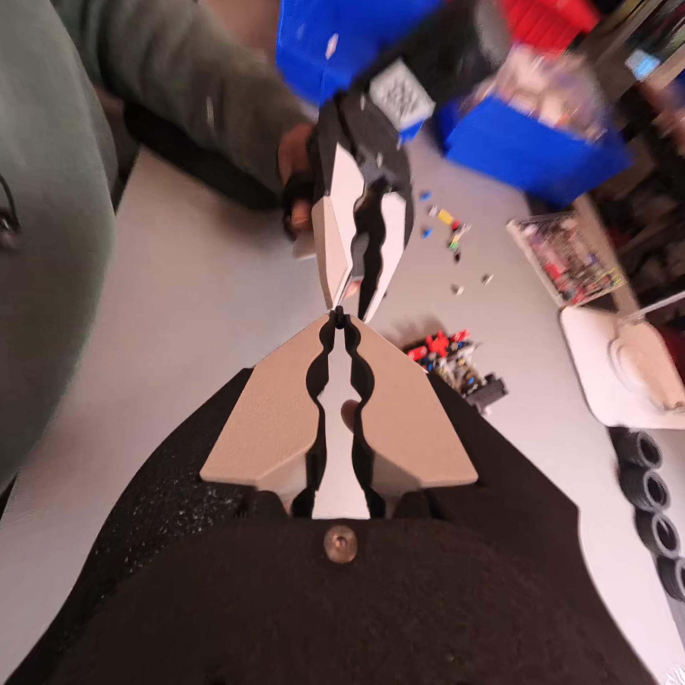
**Of the two, the point at (x=664, y=255) and the coded square label @ (x=402, y=92), which one is farther back?**
the point at (x=664, y=255)

**As seen in the photo, which lies farther from the camera: the point at (x=503, y=447) or the point at (x=4, y=343)?**
the point at (x=4, y=343)

**distance from camera to the point at (x=316, y=312)? Answer in cm.**
around 28.4 cm

**Would you say the point at (x=0, y=30) or the point at (x=683, y=281) is farther from the camera?**
the point at (x=683, y=281)

